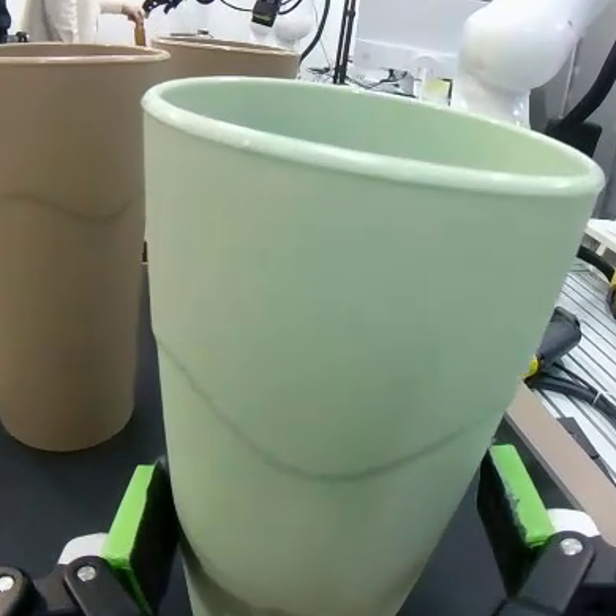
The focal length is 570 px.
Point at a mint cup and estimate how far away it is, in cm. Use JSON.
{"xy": [362, 251], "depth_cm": 6.8}
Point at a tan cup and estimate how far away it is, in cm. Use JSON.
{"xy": [43, 120], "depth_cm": 15.0}
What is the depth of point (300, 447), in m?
0.086
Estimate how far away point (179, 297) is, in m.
0.085
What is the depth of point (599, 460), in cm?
46.6
